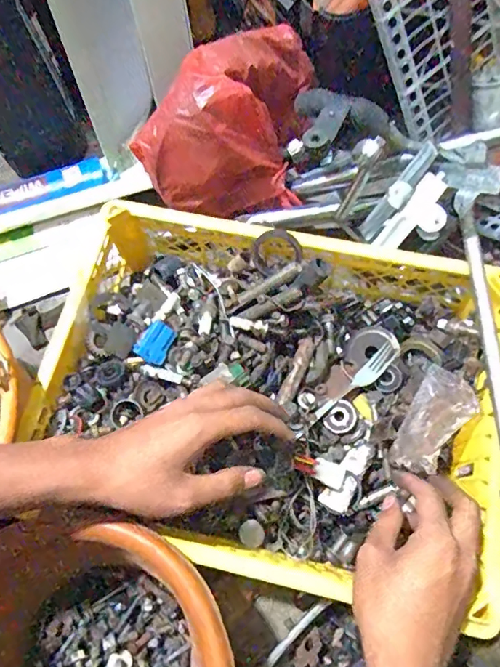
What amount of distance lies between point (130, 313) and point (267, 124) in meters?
0.254

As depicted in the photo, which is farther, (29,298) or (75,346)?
(29,298)

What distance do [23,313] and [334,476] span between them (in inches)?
16.55

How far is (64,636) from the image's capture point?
0.475 meters

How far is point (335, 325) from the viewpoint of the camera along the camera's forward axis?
0.558 m

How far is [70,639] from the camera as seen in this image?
0.469m

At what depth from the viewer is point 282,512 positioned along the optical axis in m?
0.468

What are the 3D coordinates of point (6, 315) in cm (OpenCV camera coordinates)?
(-30.0, -2.2, 61.5)

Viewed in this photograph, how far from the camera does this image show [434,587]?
0.331 m

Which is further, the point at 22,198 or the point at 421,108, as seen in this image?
the point at 22,198

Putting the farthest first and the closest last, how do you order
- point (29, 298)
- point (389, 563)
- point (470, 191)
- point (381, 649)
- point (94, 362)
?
point (29, 298), point (94, 362), point (470, 191), point (389, 563), point (381, 649)

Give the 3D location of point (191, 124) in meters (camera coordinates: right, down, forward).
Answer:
(-0.061, -0.217, 0.520)

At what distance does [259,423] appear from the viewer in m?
0.390

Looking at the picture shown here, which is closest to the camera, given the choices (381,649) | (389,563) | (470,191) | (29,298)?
(381,649)

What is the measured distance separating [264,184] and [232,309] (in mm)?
183

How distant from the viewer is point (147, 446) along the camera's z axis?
0.358 metres

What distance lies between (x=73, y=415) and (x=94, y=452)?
0.402ft

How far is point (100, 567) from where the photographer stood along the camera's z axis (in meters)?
0.502

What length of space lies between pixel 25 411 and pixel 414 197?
16.46 inches

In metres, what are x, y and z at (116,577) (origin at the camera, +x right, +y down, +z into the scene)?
(-0.134, 0.245, 0.503)

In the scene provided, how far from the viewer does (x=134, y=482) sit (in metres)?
0.351

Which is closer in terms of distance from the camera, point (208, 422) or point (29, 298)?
point (208, 422)

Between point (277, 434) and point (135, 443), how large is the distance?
112 millimetres
